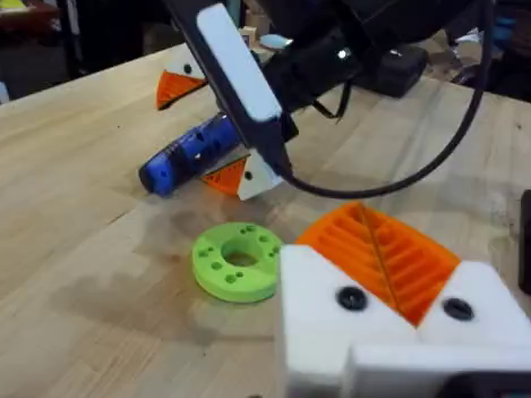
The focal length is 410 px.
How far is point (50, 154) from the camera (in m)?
0.51
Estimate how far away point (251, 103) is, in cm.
25.7
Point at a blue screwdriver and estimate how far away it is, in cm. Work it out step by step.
Pixel: (188, 154)
Edges: (178, 138), (199, 174)
Size in pixels = sqrt((199 - 178)**2 + (174 - 138)**2) = 42 px
Real size ~ 4.7 cm
Depth = focal length * real size / size in pixels = 410 * 4.7 / 42 = 45.9 cm
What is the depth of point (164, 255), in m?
0.39
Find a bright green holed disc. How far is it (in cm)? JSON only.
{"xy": [238, 260], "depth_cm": 39.1}
